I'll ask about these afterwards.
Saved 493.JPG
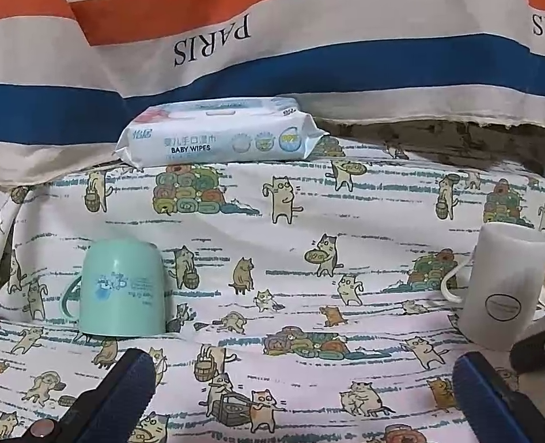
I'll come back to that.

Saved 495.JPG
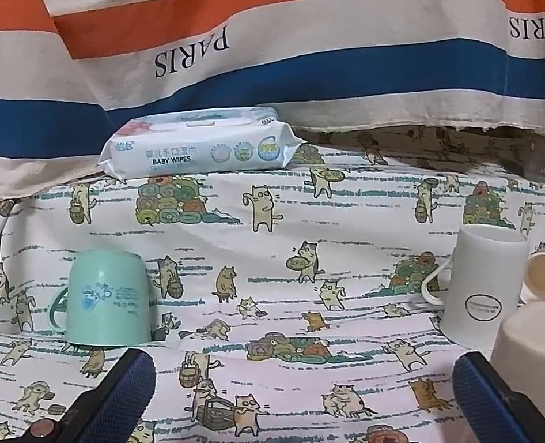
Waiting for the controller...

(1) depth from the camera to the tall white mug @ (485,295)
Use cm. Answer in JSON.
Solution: {"result_cm": 28.0}
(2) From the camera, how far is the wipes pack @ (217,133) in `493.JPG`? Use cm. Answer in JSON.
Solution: {"result_cm": 34.7}
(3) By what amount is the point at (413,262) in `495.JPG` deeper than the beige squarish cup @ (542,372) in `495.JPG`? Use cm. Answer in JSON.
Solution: {"result_cm": 30.7}
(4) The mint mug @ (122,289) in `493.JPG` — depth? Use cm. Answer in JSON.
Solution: {"result_cm": 29.6}
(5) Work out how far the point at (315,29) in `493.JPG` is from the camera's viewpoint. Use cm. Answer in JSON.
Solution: {"result_cm": 38.6}
